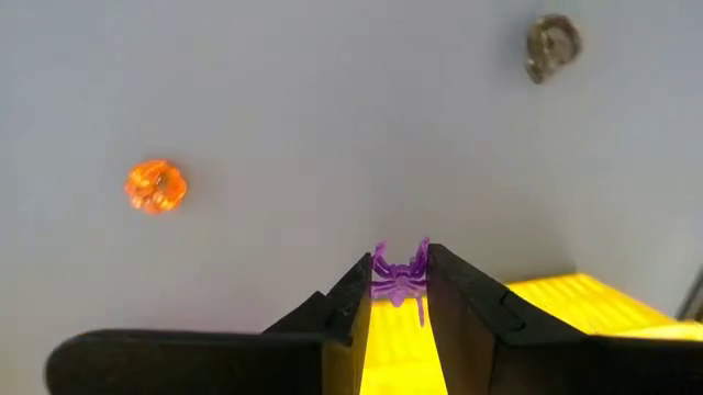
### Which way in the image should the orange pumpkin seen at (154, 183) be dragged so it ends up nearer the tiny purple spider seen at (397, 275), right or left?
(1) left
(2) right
2

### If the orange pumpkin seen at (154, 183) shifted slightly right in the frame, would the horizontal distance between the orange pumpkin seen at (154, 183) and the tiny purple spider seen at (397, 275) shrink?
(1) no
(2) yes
2

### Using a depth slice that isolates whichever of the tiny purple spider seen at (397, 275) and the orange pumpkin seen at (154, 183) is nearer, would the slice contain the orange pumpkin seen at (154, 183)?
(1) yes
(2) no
2

